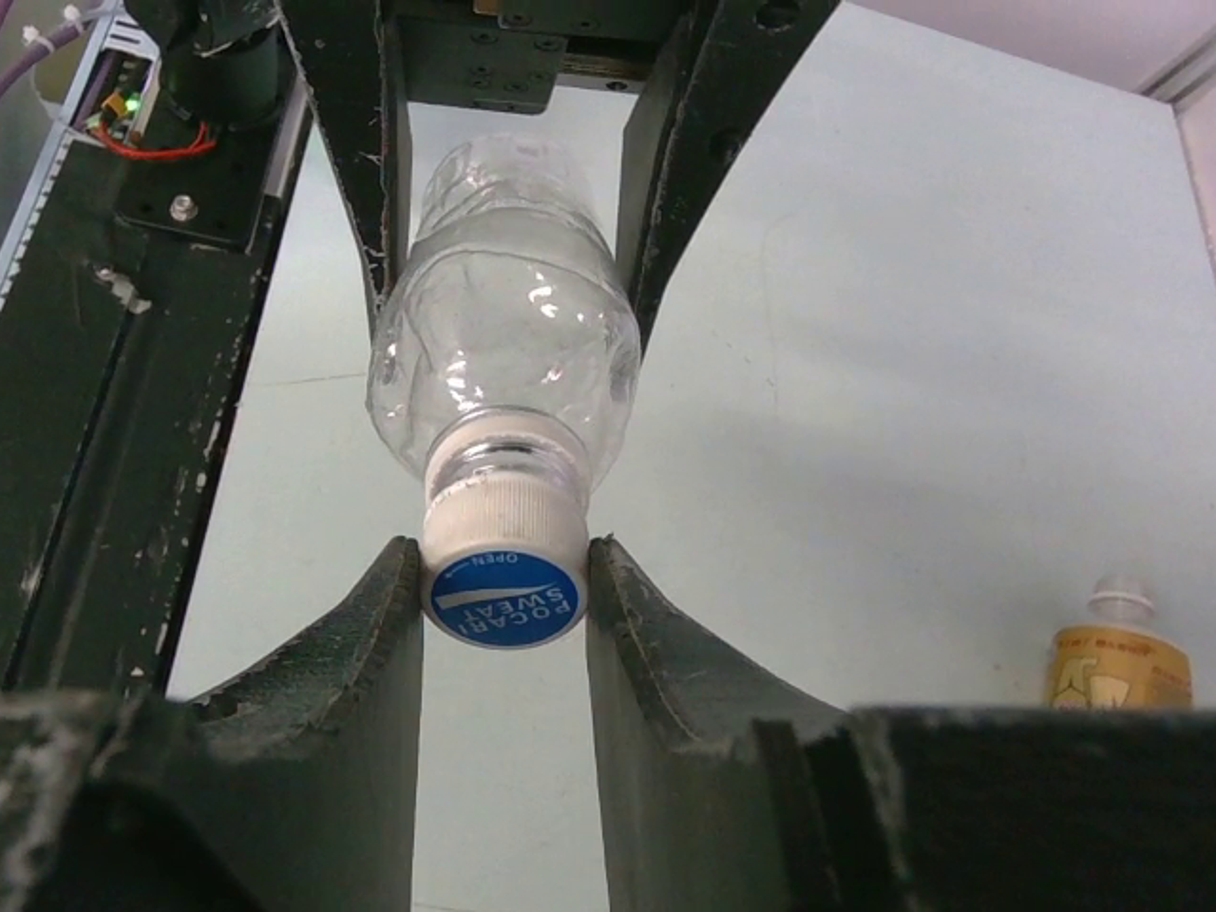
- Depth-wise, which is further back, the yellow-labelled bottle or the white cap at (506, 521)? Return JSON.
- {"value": "yellow-labelled bottle"}
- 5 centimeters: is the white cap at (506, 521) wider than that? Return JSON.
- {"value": false}
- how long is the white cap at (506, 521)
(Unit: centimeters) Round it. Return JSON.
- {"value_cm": 4}
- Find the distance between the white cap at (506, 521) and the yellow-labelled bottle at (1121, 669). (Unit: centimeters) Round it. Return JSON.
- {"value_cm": 46}
